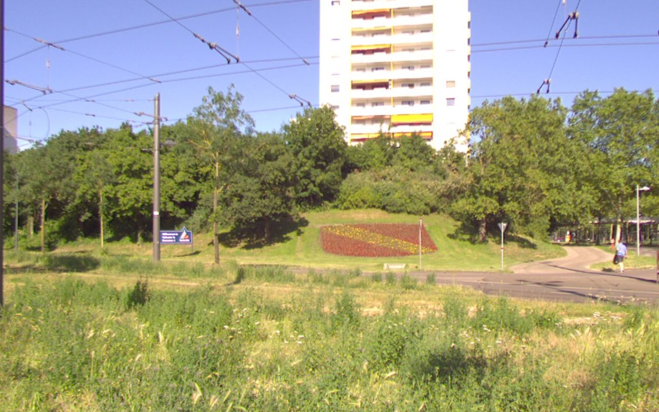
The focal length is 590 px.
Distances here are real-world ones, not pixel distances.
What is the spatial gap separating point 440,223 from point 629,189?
30.2 meters

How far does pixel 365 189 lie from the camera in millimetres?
54333

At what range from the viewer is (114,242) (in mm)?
61014

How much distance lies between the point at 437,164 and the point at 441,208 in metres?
7.23

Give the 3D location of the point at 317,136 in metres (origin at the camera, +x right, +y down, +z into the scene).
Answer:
(-1.03, -6.12, 53.31)

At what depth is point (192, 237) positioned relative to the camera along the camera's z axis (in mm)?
54295

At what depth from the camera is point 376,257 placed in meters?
42.2

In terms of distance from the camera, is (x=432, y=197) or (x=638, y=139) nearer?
(x=432, y=197)

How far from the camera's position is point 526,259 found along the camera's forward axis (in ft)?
150

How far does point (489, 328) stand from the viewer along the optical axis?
8.71m

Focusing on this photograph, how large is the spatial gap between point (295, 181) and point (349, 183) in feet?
31.4

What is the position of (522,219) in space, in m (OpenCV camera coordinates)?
(15.78, 1.04, 47.38)

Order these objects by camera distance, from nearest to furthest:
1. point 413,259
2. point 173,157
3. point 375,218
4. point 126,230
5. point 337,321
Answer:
1. point 337,321
2. point 413,259
3. point 375,218
4. point 173,157
5. point 126,230

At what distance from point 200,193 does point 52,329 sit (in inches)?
1956

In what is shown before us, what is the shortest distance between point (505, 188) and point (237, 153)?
25.5m

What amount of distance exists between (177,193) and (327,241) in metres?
16.5

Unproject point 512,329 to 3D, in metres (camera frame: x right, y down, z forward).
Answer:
(2.70, 1.77, 8.51)

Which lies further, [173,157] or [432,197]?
[173,157]

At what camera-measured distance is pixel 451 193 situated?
175 feet

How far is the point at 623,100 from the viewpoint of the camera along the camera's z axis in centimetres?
6908

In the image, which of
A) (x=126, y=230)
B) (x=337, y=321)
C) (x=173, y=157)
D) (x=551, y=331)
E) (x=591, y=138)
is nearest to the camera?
(x=551, y=331)

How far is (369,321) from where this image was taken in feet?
34.4

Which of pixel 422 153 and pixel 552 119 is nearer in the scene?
pixel 422 153
